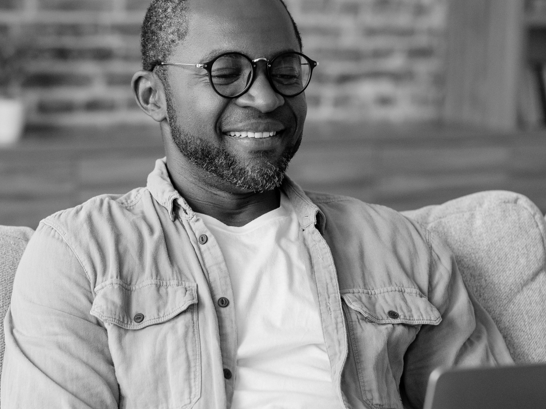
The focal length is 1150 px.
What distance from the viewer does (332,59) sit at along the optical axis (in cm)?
407

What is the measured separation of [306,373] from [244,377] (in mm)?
87

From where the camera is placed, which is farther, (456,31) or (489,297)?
(456,31)

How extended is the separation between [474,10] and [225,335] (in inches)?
111

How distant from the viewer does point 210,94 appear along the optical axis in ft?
5.17

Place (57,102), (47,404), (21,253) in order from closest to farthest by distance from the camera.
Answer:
1. (47,404)
2. (21,253)
3. (57,102)

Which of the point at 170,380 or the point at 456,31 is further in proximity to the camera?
the point at 456,31

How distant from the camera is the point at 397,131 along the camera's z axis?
387 cm

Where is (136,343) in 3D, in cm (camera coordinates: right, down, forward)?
(-17, 18, 145)

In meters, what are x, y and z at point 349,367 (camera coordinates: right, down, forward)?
(0.10, 0.22, 1.54)

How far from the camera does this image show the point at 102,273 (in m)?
1.46

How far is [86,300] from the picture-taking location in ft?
4.69

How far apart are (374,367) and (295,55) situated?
17.6 inches

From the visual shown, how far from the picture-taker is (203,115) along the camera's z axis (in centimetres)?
158

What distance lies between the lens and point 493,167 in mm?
3925

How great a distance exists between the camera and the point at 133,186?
3.50 metres

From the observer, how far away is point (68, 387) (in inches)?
54.0

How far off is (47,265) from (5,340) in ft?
0.41

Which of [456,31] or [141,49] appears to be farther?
[456,31]

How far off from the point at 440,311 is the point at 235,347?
327 mm

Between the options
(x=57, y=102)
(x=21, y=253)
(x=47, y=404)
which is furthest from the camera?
(x=57, y=102)

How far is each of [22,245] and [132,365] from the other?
1.13 ft

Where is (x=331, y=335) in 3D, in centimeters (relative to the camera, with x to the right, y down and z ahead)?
(8, 18, 154)
